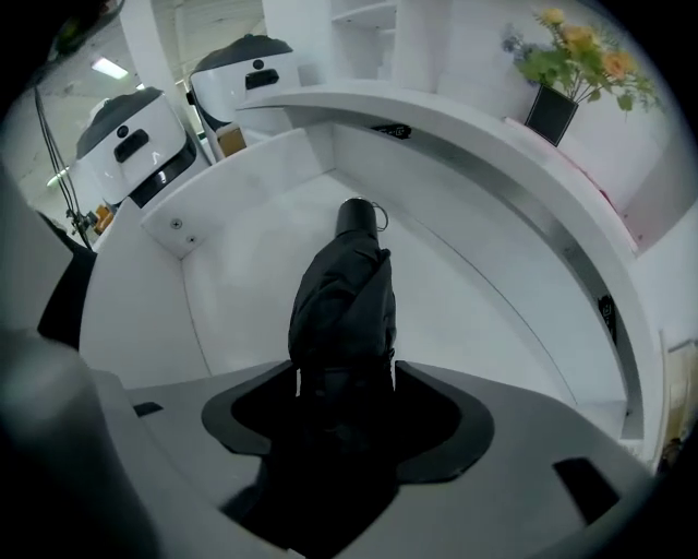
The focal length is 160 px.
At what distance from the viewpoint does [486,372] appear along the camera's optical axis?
0.123 metres

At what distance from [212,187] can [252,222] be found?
7.3 centimetres

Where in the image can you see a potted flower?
(555,104)

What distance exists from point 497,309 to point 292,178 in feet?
1.051

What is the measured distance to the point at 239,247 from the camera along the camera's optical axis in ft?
0.624

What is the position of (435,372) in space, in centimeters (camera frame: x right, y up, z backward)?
(4.8, -5.1, -7.7)

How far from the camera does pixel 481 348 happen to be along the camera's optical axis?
13.3 centimetres

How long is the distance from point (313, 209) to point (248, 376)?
20.7cm

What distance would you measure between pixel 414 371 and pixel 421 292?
3.98 inches

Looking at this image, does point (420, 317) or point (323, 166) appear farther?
point (323, 166)

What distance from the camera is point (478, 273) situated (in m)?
0.161

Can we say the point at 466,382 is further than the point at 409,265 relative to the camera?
No

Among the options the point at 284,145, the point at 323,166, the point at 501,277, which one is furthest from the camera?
the point at 323,166

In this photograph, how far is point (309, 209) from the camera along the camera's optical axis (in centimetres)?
21.6

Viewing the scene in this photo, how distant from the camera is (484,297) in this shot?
0.499 feet

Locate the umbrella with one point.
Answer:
(343, 288)

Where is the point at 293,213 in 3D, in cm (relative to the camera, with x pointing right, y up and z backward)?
(-7.4, 9.2, -21.3)

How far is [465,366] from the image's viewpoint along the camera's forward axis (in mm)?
129

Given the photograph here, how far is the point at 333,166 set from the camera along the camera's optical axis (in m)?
0.239
